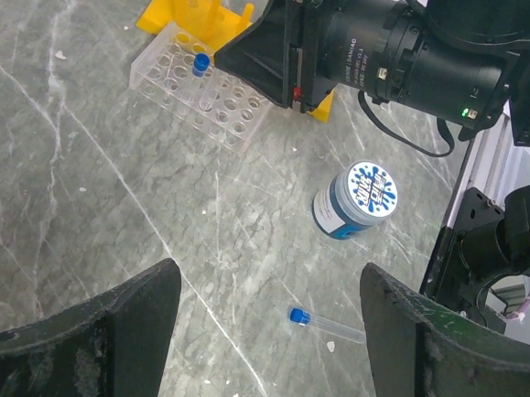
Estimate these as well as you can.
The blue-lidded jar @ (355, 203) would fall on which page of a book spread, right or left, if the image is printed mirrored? left
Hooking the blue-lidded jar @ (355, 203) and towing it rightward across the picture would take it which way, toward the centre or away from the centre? away from the centre
